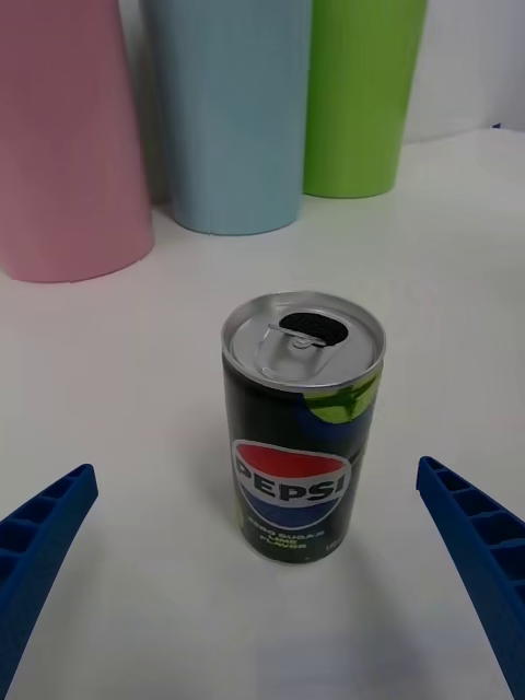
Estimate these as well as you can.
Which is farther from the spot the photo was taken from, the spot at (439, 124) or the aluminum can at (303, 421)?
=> I think the spot at (439, 124).
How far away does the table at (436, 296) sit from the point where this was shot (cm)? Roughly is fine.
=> Somewhere near 34cm.
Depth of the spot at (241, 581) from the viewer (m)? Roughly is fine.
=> Depth: 0.18m.
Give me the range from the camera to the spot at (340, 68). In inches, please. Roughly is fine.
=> The spot at (340, 68) sits about 18in away.
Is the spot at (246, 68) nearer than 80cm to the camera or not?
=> Yes
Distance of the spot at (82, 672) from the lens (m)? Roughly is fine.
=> Somewhere near 0.15m.
